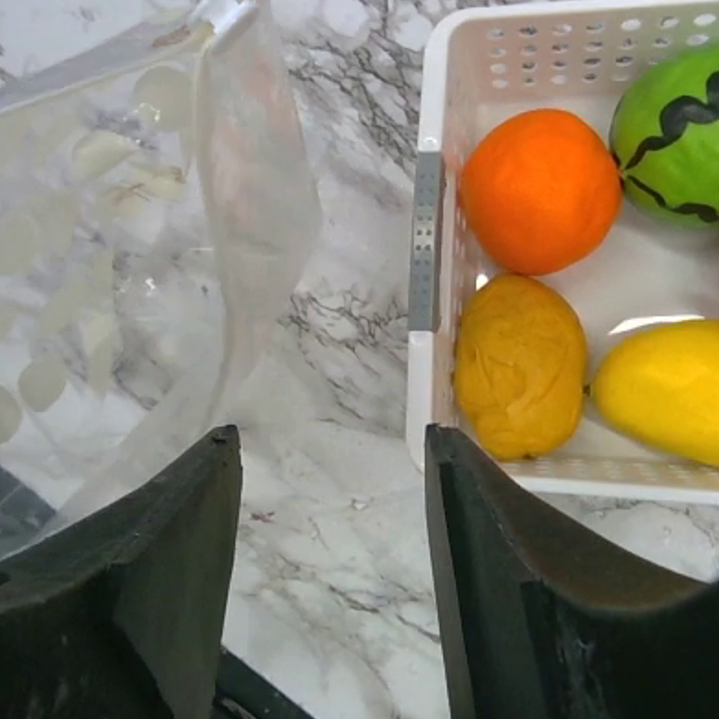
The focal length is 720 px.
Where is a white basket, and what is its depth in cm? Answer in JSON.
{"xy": [499, 61], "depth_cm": 35.1}
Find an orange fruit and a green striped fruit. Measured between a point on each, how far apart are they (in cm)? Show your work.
Orange fruit: pixel (539, 181), depth ≈ 30.9 cm
Green striped fruit: pixel (708, 129), depth ≈ 29.2 cm
Gap across the image ≈ 6.8 cm
Depth gap = 30.9 − 29.2 = 1.7 cm
Total distance = √(gap across the image² + depth gap²) = √(6.8² + 1.7²) = 7.0 cm
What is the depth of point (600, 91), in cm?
37.6
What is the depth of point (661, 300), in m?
0.368
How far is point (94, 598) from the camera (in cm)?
7.1
